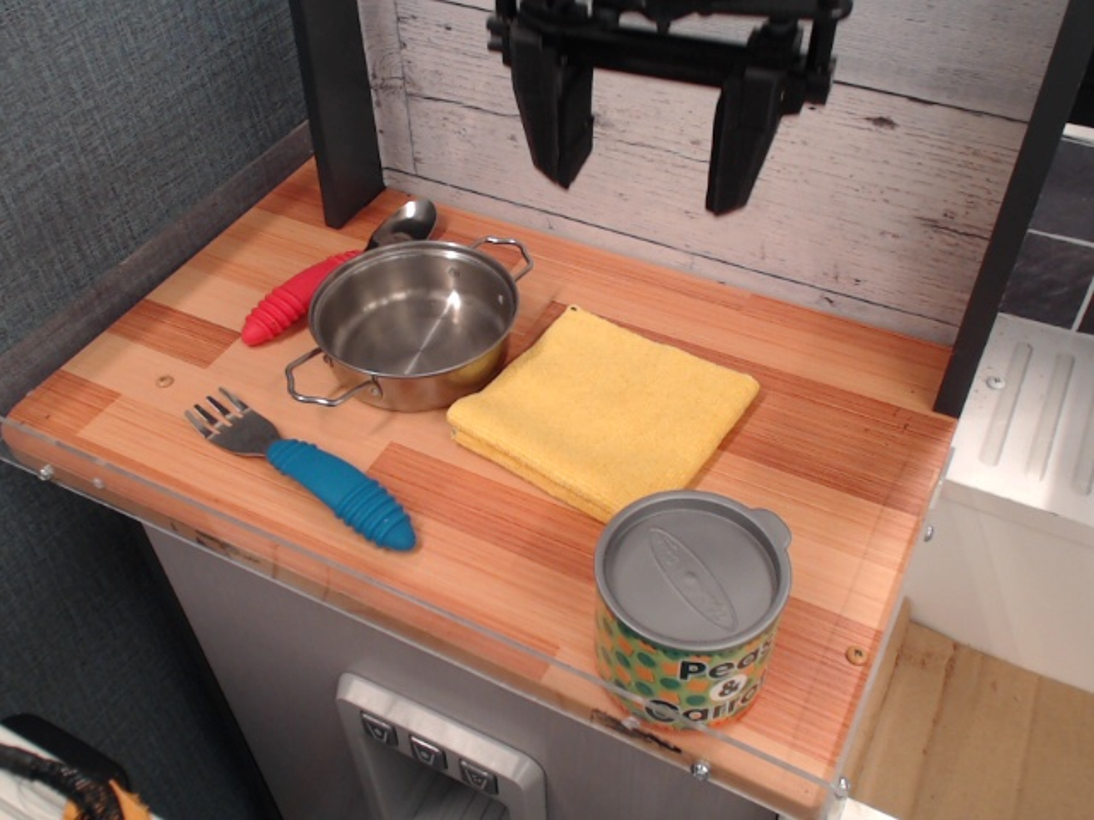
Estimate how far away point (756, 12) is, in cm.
27.0
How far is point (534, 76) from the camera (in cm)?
30.1
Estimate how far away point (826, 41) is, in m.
0.277
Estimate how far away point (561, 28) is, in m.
0.303
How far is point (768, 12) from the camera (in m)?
0.270
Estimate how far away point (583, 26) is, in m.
0.303
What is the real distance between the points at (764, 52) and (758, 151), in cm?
2.7
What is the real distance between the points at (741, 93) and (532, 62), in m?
0.061
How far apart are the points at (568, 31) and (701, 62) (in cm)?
4.1
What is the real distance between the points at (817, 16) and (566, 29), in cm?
7.3
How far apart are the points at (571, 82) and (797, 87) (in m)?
0.068
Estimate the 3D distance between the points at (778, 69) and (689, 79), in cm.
2.8
